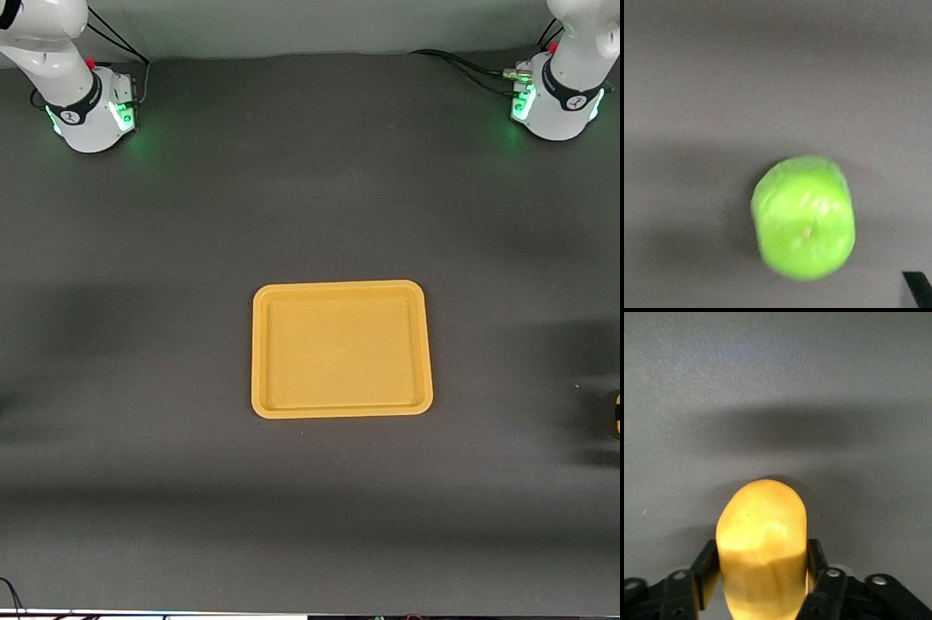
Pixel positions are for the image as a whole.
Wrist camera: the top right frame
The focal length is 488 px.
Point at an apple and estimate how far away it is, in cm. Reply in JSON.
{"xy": [801, 217], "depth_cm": 28.2}
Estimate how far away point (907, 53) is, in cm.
34.5
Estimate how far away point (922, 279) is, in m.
0.140
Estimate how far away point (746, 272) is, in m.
0.359
